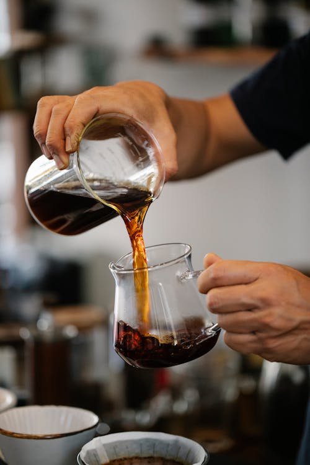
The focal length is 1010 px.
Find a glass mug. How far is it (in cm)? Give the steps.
Pixel: (96, 176)
Edge pixels: (31, 214), (157, 141)
Size in pixels = sqrt((157 - 31)^2 + (214 - 141)^2) = 146 px
Real size ≈ 10.5 cm
Depth = focal length * real size / size in pixels = 1010 * 10.5 / 146 = 72.6 cm
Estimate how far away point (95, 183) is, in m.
0.72
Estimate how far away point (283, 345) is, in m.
0.65
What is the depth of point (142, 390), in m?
1.03
